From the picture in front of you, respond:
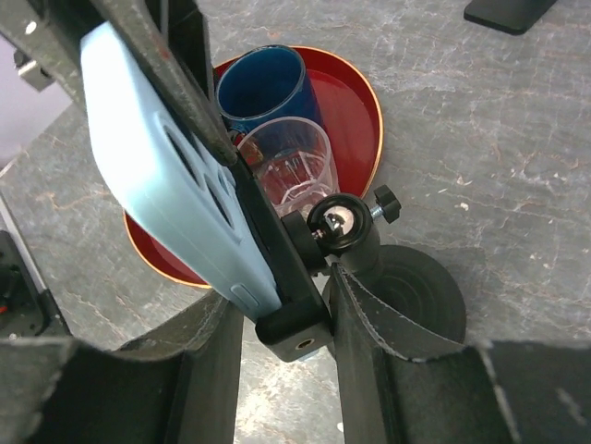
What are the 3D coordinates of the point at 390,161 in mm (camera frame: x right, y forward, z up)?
(94, 351, 60)

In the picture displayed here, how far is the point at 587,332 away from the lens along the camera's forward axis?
0.798 feet

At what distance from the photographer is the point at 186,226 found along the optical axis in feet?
0.24

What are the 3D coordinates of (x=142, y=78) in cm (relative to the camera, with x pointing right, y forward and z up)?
(-3.6, 8.4, 3.4)

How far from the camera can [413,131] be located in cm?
35.6

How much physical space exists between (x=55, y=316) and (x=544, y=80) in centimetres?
56.5

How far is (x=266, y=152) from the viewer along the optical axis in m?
0.32

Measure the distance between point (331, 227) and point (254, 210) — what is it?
0.116ft

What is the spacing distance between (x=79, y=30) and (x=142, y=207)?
7.1 centimetres

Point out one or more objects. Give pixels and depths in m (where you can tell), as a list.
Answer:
- clear cup (287, 157)
- blue cup (263, 83): 0.375 m
- phone stand (416, 288): 0.276 m

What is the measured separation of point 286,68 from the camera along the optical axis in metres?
0.35

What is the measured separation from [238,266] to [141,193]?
0.03m

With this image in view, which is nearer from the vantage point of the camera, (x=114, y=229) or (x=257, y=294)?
(x=257, y=294)

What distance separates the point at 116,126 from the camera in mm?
67

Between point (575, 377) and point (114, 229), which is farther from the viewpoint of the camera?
point (114, 229)

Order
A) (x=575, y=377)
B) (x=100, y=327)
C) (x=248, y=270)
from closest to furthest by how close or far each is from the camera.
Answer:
(x=575, y=377) → (x=248, y=270) → (x=100, y=327)

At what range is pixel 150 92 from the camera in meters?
0.08

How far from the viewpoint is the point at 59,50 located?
0.301ft
